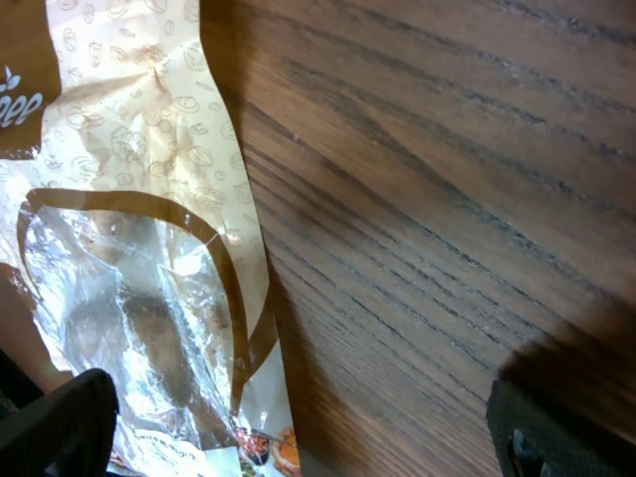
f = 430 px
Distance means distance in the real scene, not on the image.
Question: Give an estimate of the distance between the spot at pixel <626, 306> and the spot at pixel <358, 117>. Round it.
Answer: 6 cm

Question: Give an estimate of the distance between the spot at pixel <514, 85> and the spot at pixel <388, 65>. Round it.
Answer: 2 cm

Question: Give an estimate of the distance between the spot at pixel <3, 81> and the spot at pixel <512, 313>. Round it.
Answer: 14 cm

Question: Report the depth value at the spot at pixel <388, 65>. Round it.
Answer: 8 cm

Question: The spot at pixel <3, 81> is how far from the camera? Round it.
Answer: 11 cm

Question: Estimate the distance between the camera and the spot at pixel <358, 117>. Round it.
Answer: 8 cm

